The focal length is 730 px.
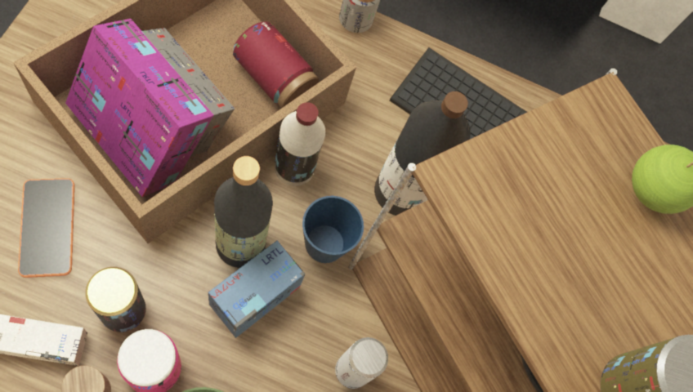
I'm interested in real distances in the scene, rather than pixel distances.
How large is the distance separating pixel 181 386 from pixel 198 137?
14.07 inches

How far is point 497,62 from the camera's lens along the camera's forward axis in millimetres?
2392

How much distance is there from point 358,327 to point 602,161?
0.47 metres

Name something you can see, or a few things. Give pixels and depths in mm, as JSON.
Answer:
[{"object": "jar", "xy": [274, 63], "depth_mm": 1155}, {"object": "bottle", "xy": [242, 214], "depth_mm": 922}, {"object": "can", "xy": [116, 299], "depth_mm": 950}]

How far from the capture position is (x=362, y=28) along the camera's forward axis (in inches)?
50.50

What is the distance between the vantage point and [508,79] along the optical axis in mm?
1314

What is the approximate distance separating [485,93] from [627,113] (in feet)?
1.48

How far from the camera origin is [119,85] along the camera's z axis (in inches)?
40.75

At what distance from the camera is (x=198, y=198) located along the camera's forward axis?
1.10 meters

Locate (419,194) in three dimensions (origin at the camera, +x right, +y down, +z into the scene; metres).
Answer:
(0.109, -0.002, 1.096)

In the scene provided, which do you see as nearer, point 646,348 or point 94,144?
point 646,348

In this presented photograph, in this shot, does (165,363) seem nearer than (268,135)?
Yes

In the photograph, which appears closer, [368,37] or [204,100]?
[204,100]

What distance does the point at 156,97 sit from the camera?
1002 mm

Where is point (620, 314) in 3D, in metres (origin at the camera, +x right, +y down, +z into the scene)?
(0.281, 0.121, 0.751)

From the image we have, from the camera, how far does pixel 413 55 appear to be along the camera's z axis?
1.30 meters

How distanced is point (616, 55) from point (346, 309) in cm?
176.2

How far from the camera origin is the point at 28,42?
119.3 cm
